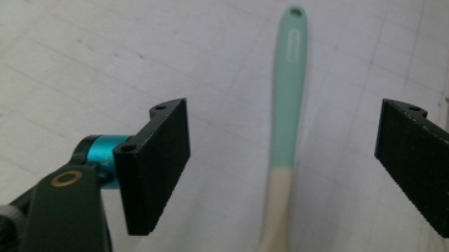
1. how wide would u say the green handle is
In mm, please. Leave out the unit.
16
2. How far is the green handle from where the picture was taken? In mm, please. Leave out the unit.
171
